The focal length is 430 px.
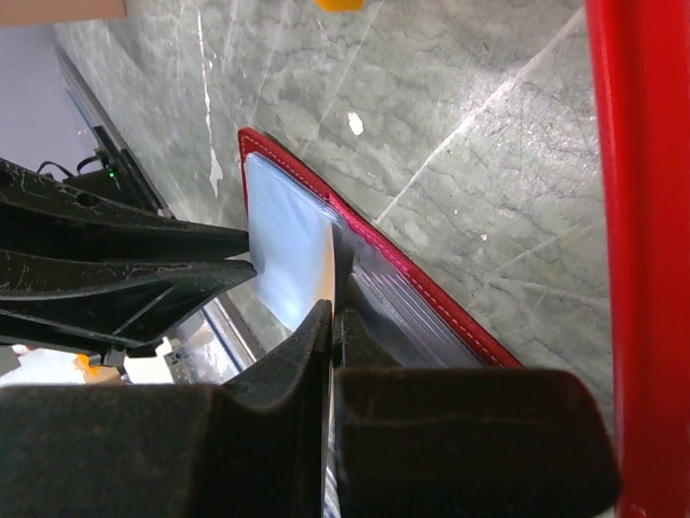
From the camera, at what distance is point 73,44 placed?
0.49 metres

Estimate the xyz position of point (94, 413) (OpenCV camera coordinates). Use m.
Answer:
(-0.020, 0.012, 0.033)

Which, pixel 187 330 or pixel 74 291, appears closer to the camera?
pixel 74 291

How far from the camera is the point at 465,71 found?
0.315 ft

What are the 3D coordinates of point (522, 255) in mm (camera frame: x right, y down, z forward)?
(41, 0, 102)

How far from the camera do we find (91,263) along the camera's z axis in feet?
0.62

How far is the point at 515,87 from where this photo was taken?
0.289 feet

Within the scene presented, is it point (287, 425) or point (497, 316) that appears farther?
point (497, 316)

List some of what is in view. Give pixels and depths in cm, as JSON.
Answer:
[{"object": "card", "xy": [328, 264], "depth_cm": 16.9}]

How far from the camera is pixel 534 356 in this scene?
0.11 metres

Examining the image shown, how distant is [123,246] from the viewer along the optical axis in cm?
20.7

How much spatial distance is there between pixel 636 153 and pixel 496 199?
3.5 cm

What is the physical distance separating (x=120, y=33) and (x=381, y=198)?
293 mm

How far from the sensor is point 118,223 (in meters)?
0.20

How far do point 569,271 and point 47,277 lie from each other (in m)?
0.20

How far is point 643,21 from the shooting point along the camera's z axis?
0.211 ft

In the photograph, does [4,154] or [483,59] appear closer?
[483,59]

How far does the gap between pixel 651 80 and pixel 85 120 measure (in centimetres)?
72.9
